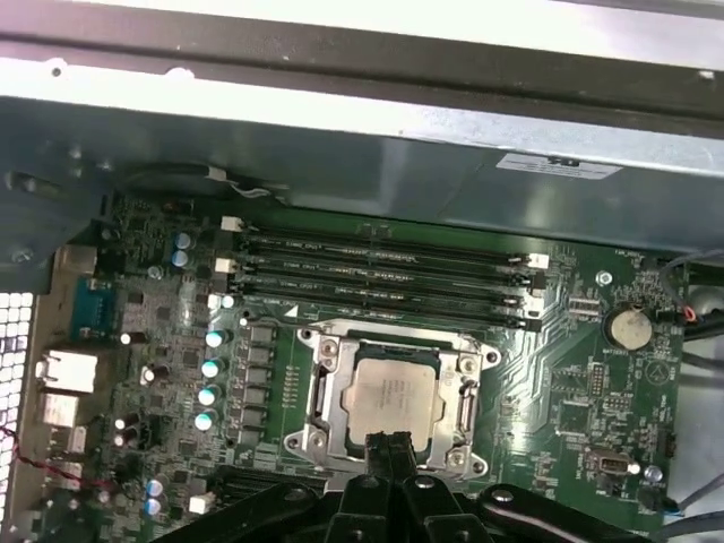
| farther target (the point at (690, 120), the cpu at pixel (390, 396)) | the cpu at pixel (390, 396) |
| distance from camera to the metal-framed socket at pixel (320, 391) | 223 mm |
| measured depth of the point at (351, 260) | 227 mm |
| the cpu at pixel (390, 396) → the point at (379, 359) length | 19 mm |
| the point at (93, 398) depth | 212 mm |
